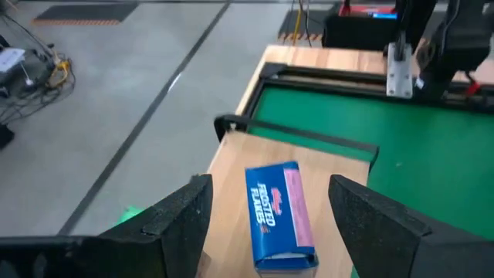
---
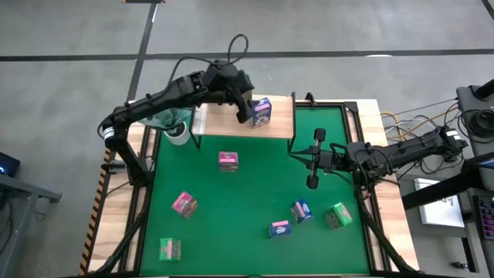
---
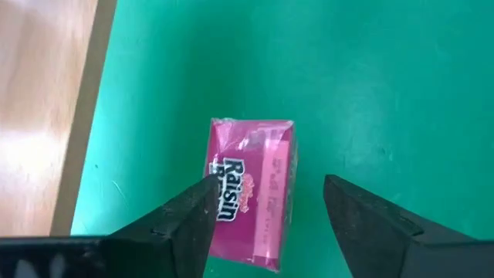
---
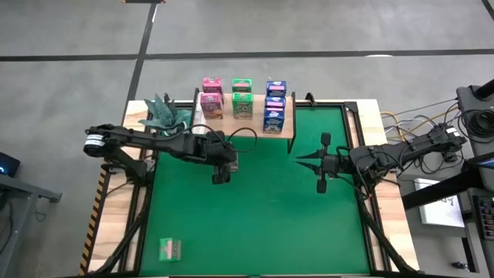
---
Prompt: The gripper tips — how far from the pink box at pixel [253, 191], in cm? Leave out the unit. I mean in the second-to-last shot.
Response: 1.4

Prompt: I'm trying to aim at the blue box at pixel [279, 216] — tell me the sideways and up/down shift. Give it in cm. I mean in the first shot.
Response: 1.0 right, then 4.9 down

